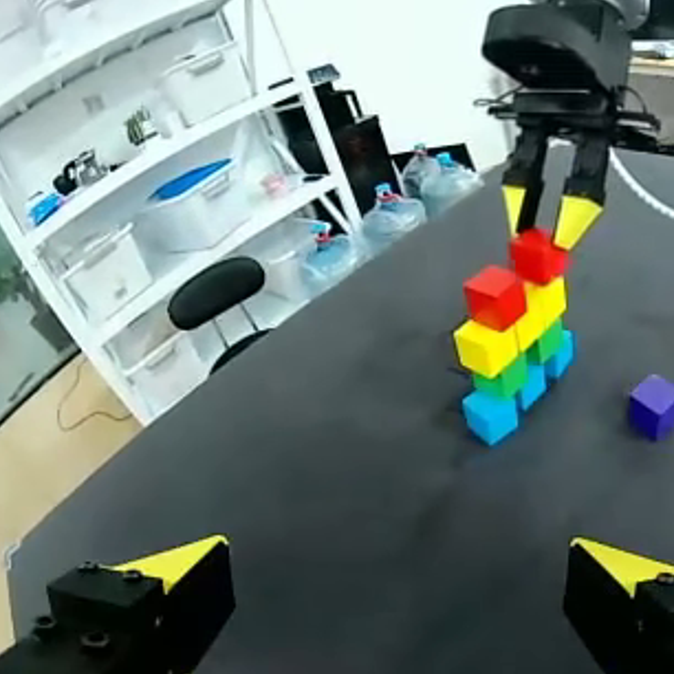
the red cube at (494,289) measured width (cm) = 4
